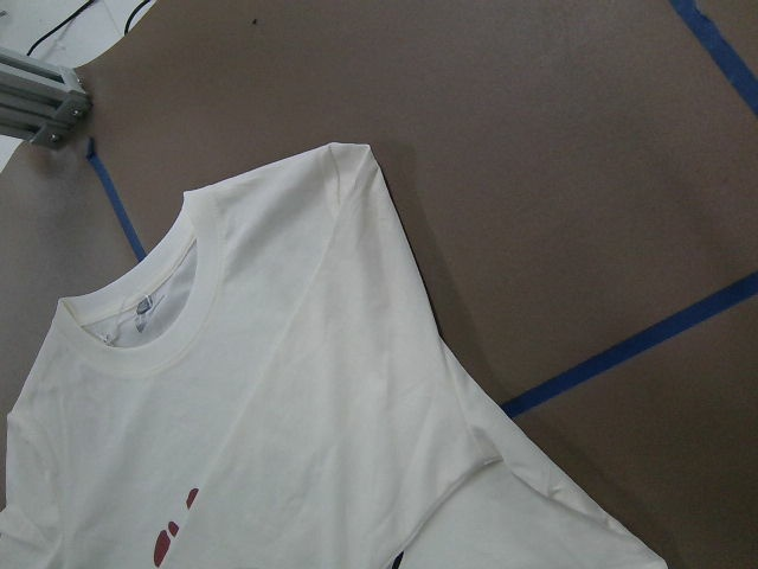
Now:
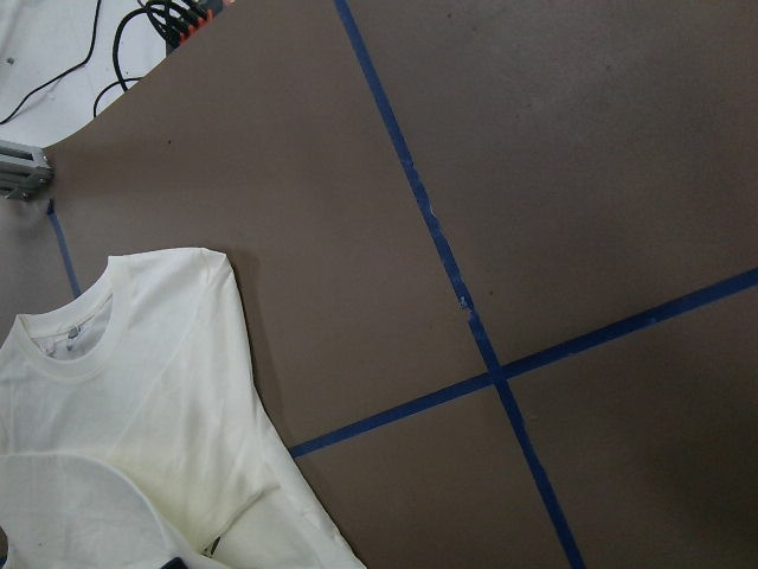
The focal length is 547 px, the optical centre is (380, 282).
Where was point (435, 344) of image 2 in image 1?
[739, 205]
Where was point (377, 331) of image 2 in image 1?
[632, 206]
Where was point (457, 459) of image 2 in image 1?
out of view
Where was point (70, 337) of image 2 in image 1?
[140, 312]
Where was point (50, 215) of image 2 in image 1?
[91, 159]
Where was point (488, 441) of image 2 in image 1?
out of view
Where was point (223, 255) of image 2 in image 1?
[365, 147]
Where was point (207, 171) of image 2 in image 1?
[319, 46]
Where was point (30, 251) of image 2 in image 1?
[68, 213]
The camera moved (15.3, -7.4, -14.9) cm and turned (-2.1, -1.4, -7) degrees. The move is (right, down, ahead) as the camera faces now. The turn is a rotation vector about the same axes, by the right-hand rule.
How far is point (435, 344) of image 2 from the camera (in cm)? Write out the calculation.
In image 1: (739, 205)
Lens distortion: small
Without the rotation = (739, 205) rotated by (2.1, 1.4, 7) degrees = (768, 229)
Parallax in x = 768 - 435 = 333 px
Pixels from centre = 768 - 380 = 388 px
Depth = (focal length × move right - pixels from centre × move ahead) / parallax = (547 × 15.3 - 388 × (-14.9)) / 333 = (8369.1 - (-5781.2)) / 333 = 14150.3 / 333 = 42.5 cm
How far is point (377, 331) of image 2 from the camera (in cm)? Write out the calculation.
In image 1: (632, 206)
Lens distortion: small
Without the rotation = (632, 206) rotated by (2.1, 1.4, 7) degrees = (658, 217)
Parallax in x = 658 - 377 = 281 px
Pixels from centre = 658 - 380 = 278 px
Depth = (focal length × move right - pixels from centre × move ahead) / parallax = (547 × 15.3 - 278 × (-14.9)) / 281 = (8369.1 - (-4142.2)) / 281 = 12511.3 / 281 = 44.5 cm
